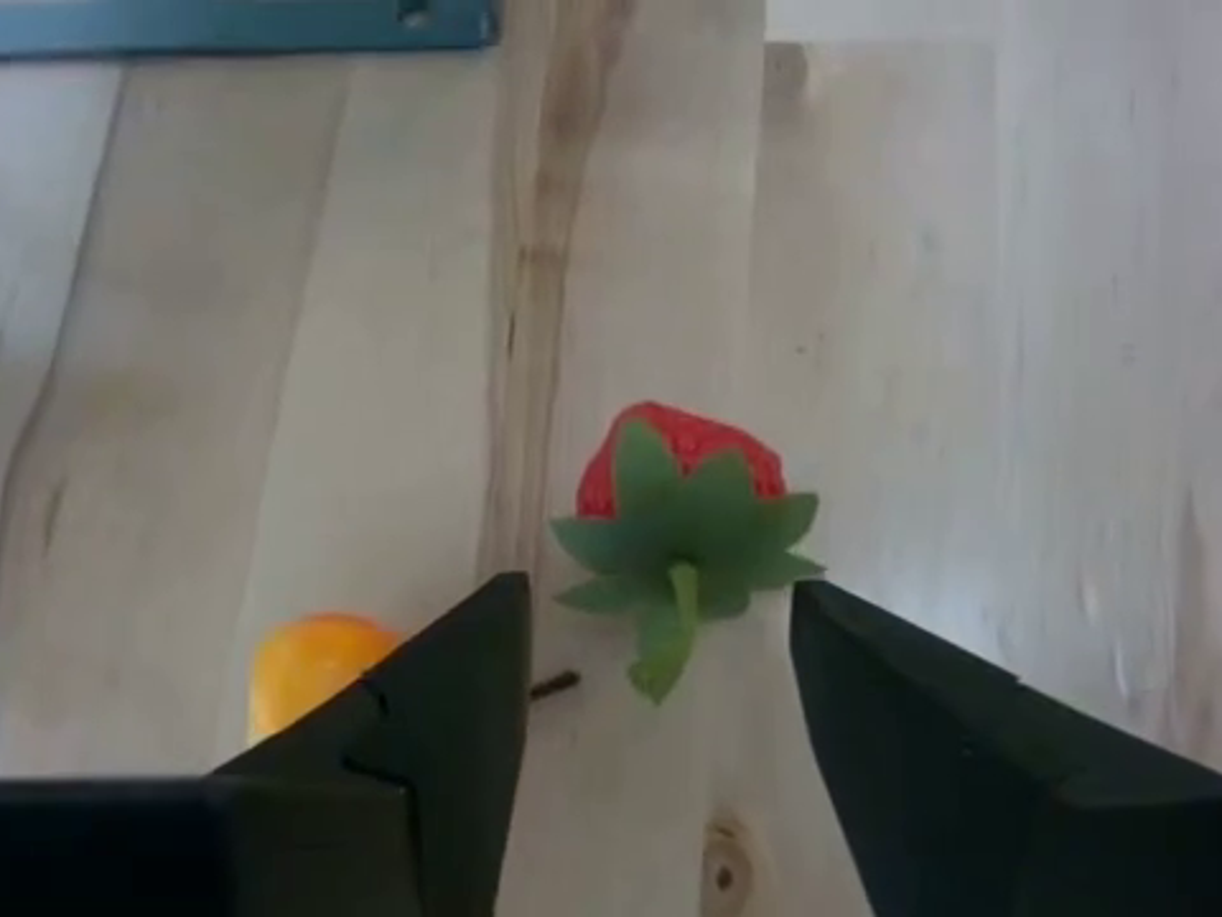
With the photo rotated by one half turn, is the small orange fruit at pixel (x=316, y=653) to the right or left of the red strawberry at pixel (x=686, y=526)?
Right.
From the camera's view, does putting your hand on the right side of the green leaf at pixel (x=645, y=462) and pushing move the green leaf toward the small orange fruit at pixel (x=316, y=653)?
Yes.
